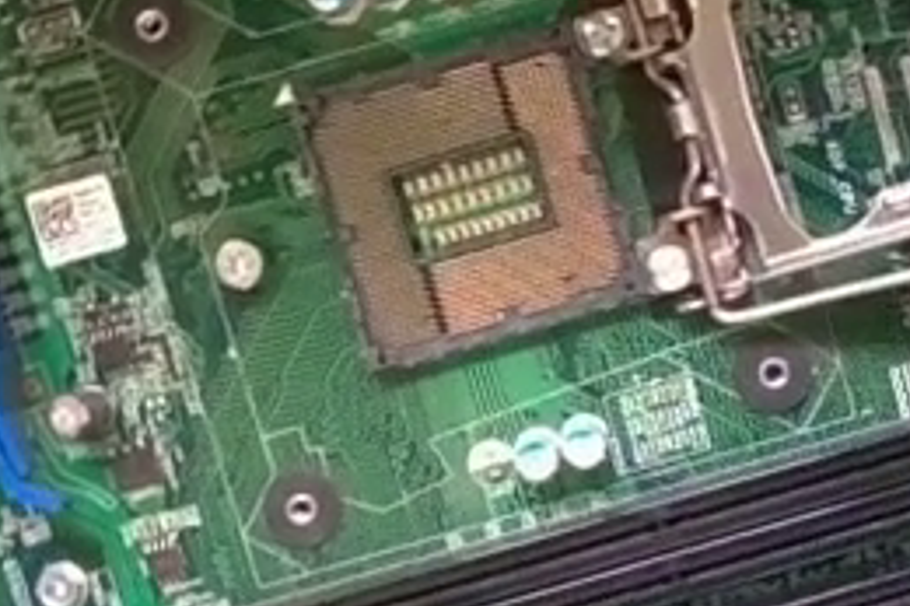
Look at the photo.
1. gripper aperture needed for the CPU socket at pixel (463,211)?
~4.0 cm
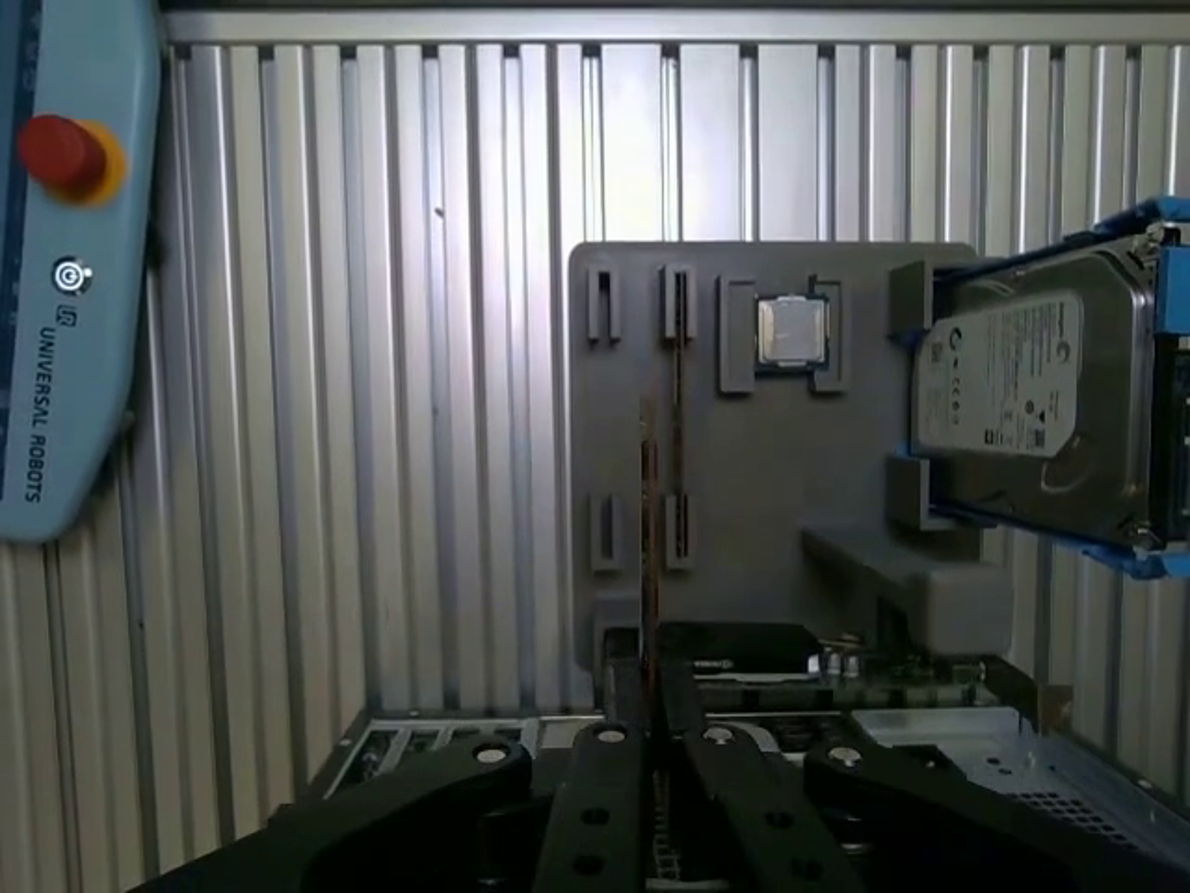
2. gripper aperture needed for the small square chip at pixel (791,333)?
~3.5 cm
